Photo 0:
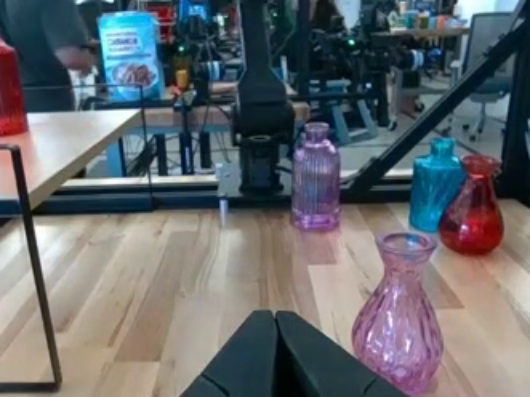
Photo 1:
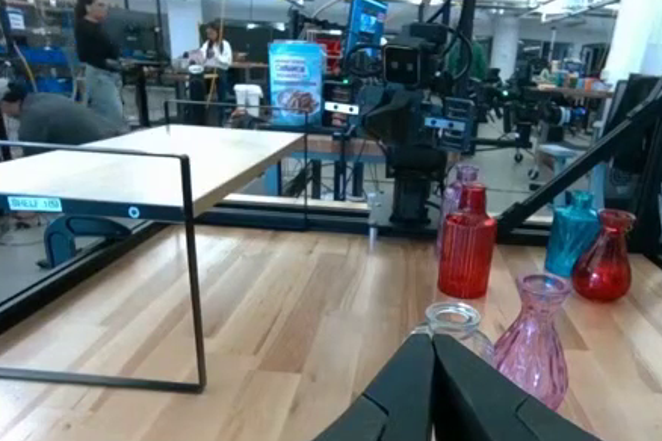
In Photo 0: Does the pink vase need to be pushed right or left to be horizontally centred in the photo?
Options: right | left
left
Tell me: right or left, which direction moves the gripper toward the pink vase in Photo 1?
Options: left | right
right
